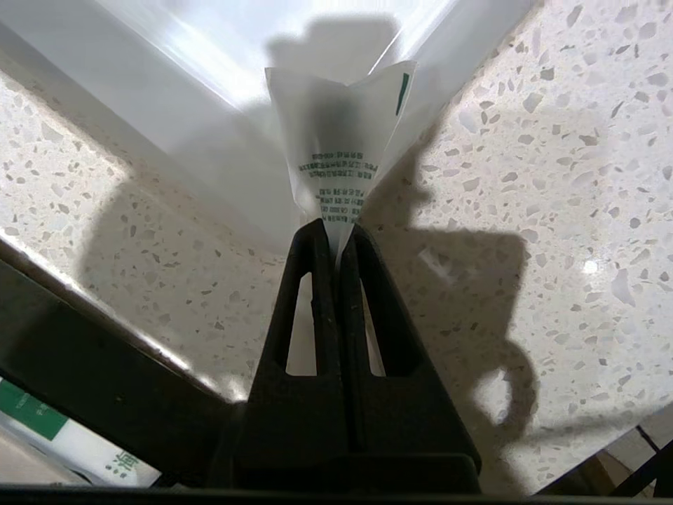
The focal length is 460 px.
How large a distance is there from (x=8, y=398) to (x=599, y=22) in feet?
0.743

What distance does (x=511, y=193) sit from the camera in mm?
146

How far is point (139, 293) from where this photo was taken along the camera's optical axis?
6.45 inches

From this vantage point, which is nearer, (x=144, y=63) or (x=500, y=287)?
(x=500, y=287)

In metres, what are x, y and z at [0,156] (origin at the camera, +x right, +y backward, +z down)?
(-0.116, -0.147, -0.033)

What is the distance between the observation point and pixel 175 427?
156 millimetres

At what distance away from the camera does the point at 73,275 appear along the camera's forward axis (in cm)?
16.1

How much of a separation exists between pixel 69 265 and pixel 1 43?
8.0 centimetres

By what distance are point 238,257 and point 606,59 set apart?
0.124m

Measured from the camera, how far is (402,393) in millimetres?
81

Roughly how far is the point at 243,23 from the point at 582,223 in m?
0.204

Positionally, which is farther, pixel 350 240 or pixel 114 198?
pixel 114 198

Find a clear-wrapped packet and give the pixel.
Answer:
[343, 141]

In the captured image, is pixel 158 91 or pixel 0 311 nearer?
pixel 0 311

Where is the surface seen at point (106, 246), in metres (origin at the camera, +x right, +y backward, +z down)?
(-0.084, -0.158, -0.002)

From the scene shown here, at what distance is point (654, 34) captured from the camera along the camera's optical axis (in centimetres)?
13.0

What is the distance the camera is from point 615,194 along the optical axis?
0.145 m

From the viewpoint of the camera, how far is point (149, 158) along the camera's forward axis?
0.158m
